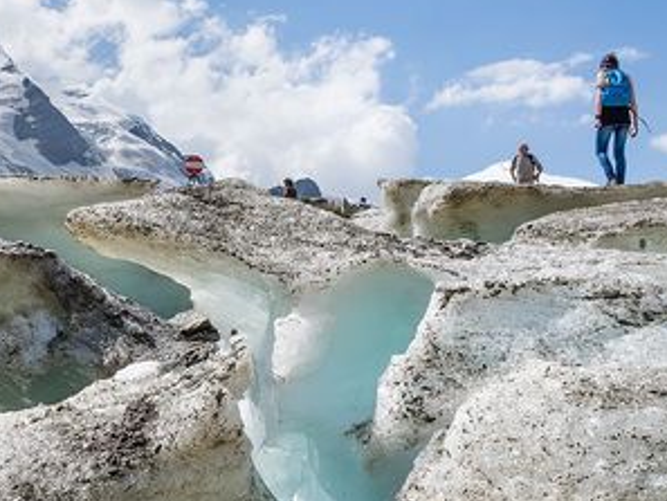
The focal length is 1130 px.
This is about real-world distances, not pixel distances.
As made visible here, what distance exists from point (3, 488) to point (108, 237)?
4693mm

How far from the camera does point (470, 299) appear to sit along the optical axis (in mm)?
8742

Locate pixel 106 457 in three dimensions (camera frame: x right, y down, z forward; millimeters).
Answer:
(-1369, 1247, 6777)

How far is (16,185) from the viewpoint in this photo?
19388 mm

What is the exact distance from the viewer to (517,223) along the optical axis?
1809 centimetres

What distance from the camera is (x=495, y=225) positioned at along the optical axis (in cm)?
1824

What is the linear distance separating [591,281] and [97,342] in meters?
8.38

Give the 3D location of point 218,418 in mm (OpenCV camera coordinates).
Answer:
(-717, 1050, 7055)

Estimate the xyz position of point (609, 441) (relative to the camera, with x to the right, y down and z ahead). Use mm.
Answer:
(1545, 1073, 6556)

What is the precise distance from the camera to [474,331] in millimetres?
8543

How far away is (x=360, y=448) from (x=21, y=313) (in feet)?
24.4

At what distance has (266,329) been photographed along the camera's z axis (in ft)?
34.2

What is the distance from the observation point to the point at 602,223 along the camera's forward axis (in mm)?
13863

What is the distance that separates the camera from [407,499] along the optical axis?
6.75m

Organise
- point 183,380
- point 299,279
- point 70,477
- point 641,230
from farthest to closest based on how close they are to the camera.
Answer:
point 641,230 > point 299,279 > point 183,380 > point 70,477

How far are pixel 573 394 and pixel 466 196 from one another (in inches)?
438

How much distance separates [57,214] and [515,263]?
1157cm

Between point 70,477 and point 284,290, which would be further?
point 284,290

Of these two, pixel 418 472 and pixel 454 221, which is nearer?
pixel 418 472

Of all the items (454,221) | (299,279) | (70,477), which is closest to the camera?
(70,477)

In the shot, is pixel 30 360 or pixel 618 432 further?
pixel 30 360

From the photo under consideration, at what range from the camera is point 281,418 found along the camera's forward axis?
30.9 feet

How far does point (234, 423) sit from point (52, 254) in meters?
8.95
